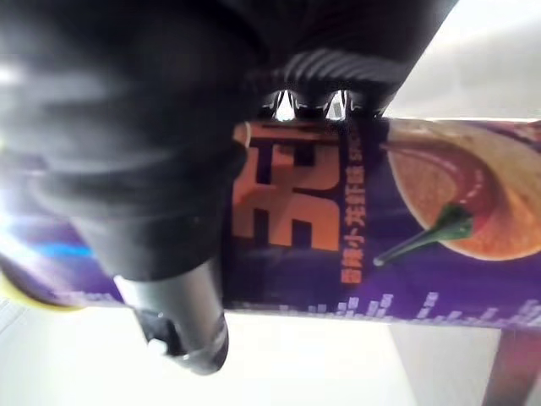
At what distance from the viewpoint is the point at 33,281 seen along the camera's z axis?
89mm

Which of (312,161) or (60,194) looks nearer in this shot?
(60,194)

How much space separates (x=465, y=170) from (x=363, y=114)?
1.64 inches

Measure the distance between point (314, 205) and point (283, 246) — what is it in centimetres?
1.6

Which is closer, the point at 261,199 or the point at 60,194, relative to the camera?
the point at 60,194

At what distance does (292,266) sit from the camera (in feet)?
0.26

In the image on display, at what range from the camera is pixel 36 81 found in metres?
0.04

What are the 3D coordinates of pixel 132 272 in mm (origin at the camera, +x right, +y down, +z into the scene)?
(-32, 15, 63)

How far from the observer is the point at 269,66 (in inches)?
2.29

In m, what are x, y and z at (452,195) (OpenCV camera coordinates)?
(0.057, -0.005, 0.077)

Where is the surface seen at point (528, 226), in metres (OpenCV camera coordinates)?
(0.078, 0.004, 0.074)

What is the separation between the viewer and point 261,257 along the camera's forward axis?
79 millimetres

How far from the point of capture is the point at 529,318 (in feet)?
0.26

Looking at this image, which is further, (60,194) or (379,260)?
(379,260)

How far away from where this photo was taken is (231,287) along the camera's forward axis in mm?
83

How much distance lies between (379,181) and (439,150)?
0.02 metres

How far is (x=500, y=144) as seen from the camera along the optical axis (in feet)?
0.27

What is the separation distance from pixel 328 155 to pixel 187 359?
80 millimetres

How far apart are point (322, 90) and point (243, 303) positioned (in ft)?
0.24

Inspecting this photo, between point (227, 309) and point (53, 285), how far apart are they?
6.2 centimetres

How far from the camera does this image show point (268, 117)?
0.10 metres
